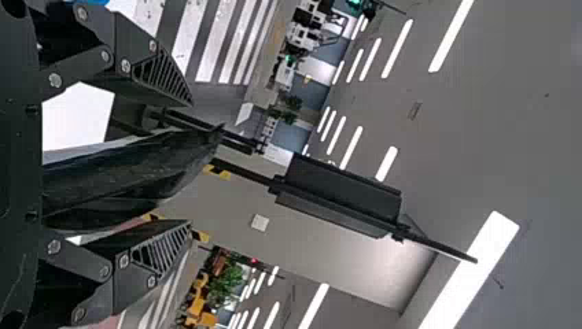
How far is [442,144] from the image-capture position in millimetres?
3164

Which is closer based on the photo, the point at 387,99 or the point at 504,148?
the point at 504,148

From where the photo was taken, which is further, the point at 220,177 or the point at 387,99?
the point at 387,99

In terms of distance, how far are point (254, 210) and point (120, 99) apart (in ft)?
4.083

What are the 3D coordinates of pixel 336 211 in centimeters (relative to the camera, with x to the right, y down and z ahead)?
(25.1, 27.2, 165.2)

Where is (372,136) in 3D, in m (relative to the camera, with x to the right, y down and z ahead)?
(1.496, -0.492, 5.497)

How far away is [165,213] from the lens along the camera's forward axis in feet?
7.989

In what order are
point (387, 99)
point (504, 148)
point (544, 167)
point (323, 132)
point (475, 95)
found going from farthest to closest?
1. point (323, 132)
2. point (387, 99)
3. point (475, 95)
4. point (504, 148)
5. point (544, 167)

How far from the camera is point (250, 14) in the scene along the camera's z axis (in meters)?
4.135

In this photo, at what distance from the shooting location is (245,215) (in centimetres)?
243.5

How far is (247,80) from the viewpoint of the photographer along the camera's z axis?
18.941ft

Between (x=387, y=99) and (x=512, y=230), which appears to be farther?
(x=387, y=99)

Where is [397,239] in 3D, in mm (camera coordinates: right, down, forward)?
(602, 436, 1688)

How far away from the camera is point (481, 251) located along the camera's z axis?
2085 millimetres

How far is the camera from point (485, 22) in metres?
3.228

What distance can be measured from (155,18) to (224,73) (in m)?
2.096

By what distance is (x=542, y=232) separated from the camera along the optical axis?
5.656 ft

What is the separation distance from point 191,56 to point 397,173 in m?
2.875

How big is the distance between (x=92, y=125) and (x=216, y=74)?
334.5 centimetres

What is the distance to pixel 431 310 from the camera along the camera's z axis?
7.606ft

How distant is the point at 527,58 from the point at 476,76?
589 mm

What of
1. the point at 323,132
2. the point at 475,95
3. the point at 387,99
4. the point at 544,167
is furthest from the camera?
the point at 323,132

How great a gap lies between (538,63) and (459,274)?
1.737 meters
